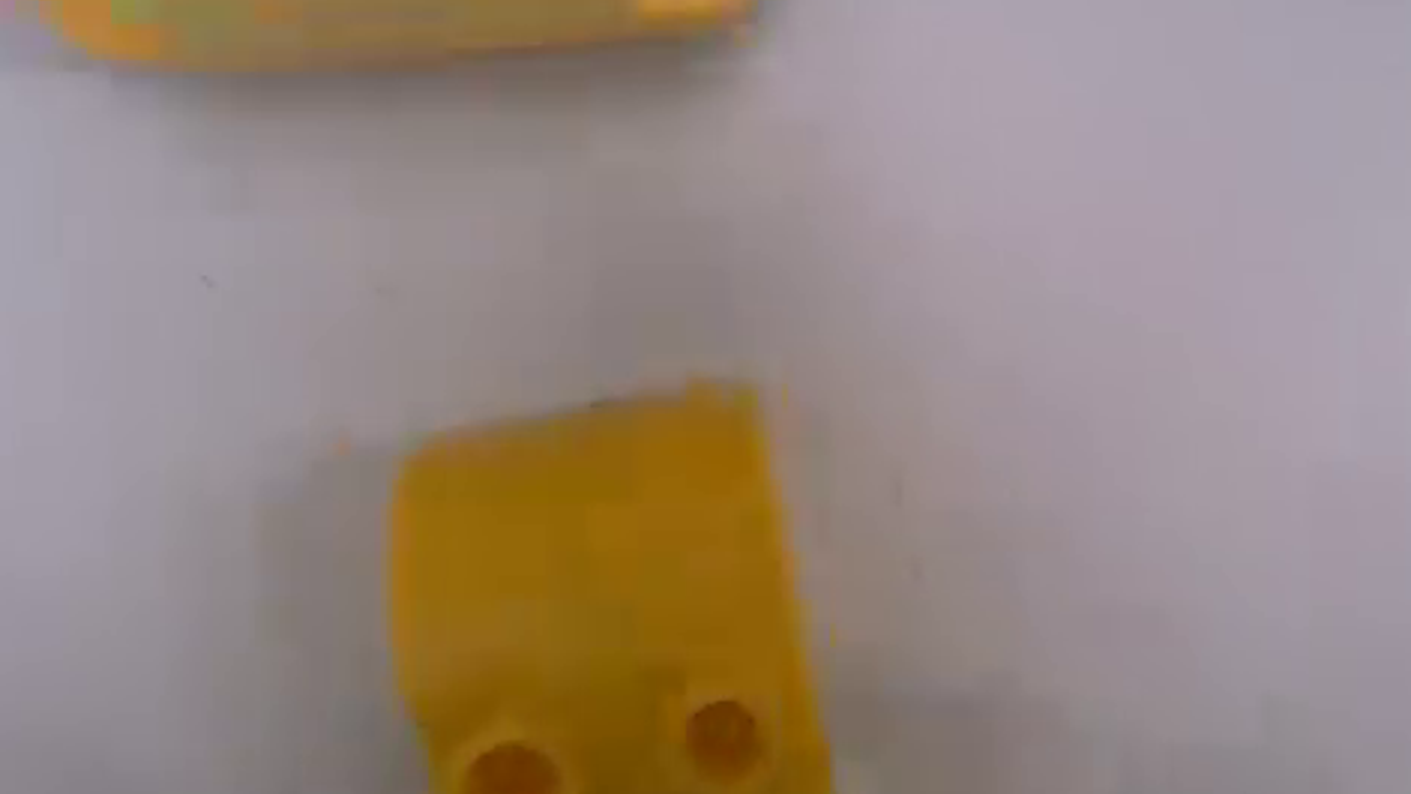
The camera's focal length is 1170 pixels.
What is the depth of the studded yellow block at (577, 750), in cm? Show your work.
Physical span ≈ 2.9 cm
Edges: (433, 780), (812, 703)
Span in pixels = sqrt((812 - 433)^2 + (780 - 703)^2) = 387 px
Depth = focal length * physical span / span in pixels = 1170 * 2.9 / 387 = 8.8 cm
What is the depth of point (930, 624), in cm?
11.7
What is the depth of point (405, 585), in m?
0.089
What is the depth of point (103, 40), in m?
0.082
